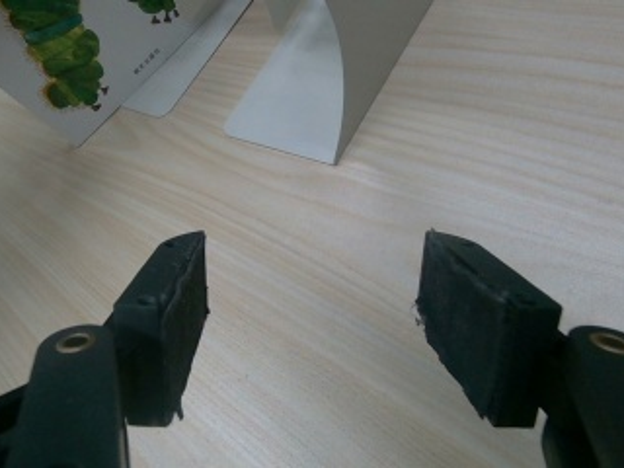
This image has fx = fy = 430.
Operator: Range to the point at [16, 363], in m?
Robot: 0.229m.
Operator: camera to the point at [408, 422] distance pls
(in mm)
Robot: 160mm.
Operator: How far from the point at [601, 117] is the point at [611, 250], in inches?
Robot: 2.4in.
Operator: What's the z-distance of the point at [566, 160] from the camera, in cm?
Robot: 18.6cm.
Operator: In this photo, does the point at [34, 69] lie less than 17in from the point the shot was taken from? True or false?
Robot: True.
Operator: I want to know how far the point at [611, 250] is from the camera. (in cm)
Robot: 16.6cm.
